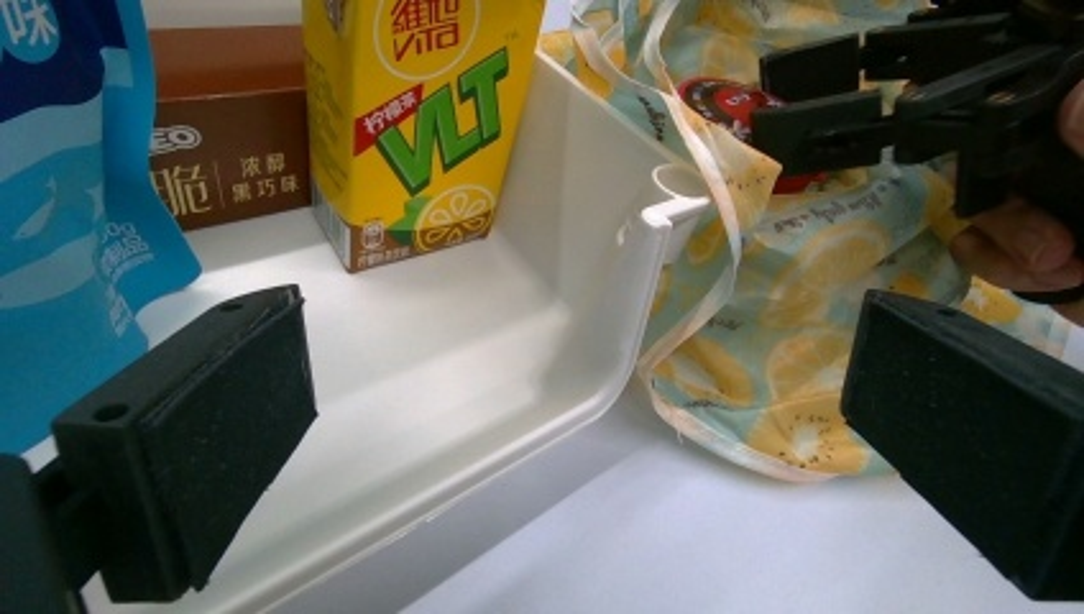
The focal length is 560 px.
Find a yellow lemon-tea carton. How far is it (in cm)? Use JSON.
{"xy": [415, 62], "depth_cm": 16.4}
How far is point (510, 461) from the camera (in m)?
0.151
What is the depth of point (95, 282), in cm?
13.7
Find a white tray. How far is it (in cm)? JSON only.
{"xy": [476, 338], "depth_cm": 20.5}
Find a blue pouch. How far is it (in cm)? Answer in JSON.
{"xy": [95, 254], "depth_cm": 13.7}
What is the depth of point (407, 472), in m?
0.166
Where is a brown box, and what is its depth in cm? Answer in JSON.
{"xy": [231, 131], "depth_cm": 18.7}
